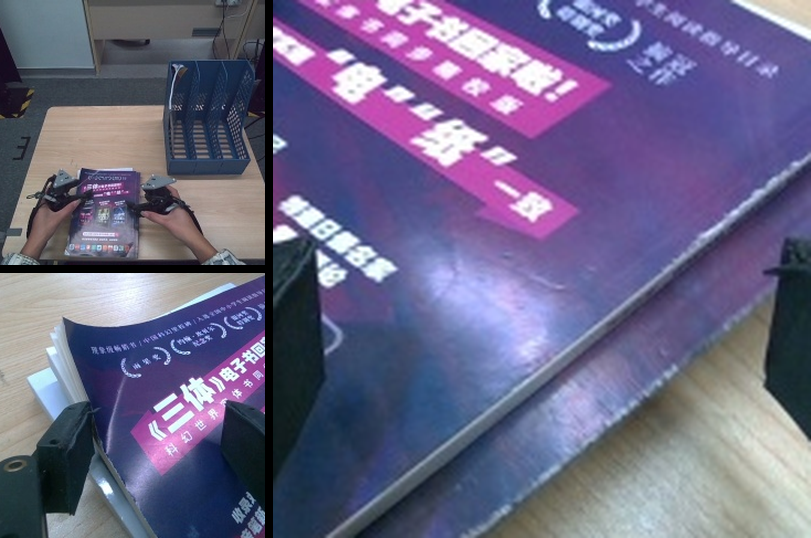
Query: depth of the cover at (457, 176)
Tell me briefly.
Result: 0.135 m.
Query: Length of the straight line joining the cover at (457, 176) and point (418, 88)? Tell me briefly.
Result: About 0.029 m apart.
Query: What's the z-distance of point (545, 512) from the camera? Answer in a sentence.
Result: The depth is 0.123 m.
Query: distance from point (545, 512) to point (659, 193)? Answer in a sentence.
Result: The distance is about 0.064 m.
Query: how much deeper in the frame is point (581, 503) than point (313, 341)
Tell me briefly.
Result: 0.039 m behind.
Query: Report the depth value at point (659, 193). Answer in a sentence.
Result: It's about 0.130 m away.
Query: Is point (512, 272) more in the foreground than point (310, 112)? True or false?
Result: True.
Query: Where along the depth axis is point (418, 88), counting from the camera? Tell me briefly.
Result: 0.149 m from the camera.
